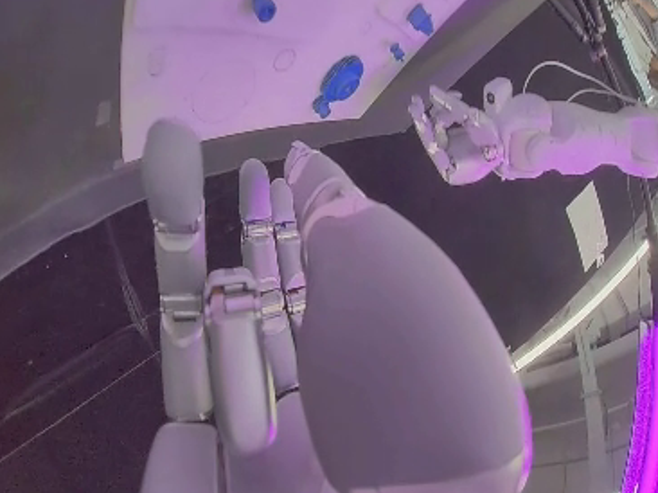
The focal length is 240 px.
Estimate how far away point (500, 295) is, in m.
0.976
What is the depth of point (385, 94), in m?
0.435
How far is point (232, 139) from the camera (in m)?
0.259
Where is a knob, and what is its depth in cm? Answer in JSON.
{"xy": [340, 81], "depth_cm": 27.2}
